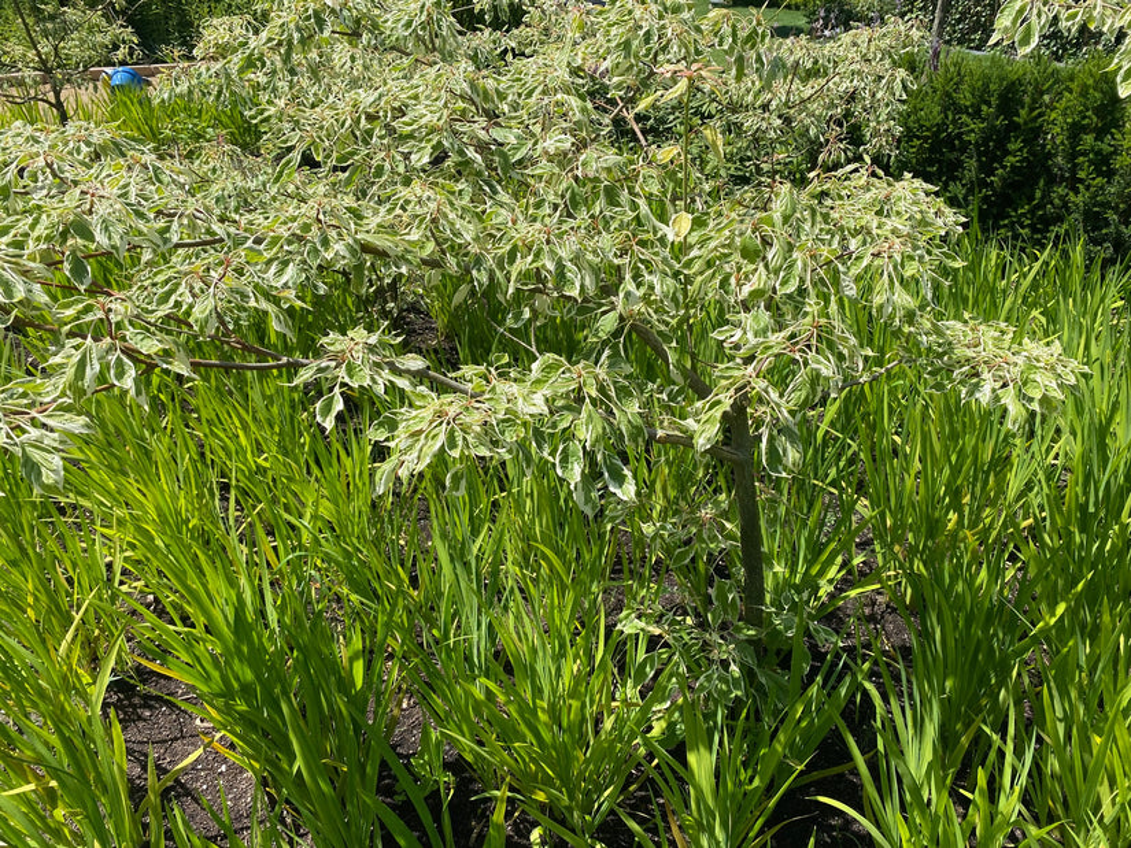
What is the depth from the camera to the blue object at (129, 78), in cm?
736.5
